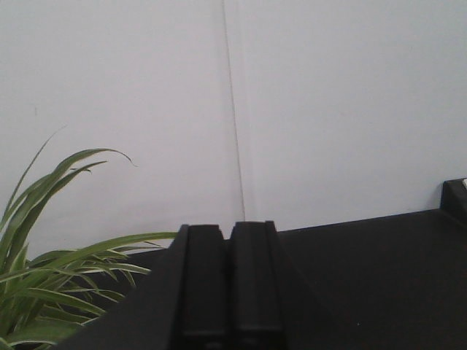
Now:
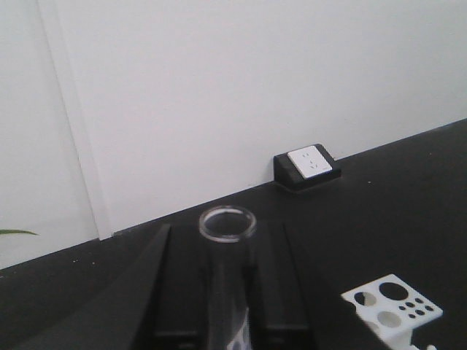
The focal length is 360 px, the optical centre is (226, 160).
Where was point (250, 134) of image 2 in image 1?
[418, 153]
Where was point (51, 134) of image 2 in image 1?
[218, 136]
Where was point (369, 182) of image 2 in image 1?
out of view
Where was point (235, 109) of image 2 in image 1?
[404, 125]
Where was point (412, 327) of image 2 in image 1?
out of view
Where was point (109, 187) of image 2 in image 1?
[261, 191]
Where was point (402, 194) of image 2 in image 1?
out of view
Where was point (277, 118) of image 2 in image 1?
[455, 138]
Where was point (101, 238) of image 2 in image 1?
hidden
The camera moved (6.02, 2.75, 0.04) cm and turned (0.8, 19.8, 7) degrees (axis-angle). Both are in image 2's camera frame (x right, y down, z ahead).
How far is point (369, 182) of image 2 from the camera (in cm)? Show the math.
Match in image 1: out of view, so can't triangulate
Depth by eye ≈ 87.2 cm
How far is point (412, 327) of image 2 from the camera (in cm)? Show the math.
Match in image 1: out of view, so can't triangulate
Depth by eye ≈ 37.0 cm
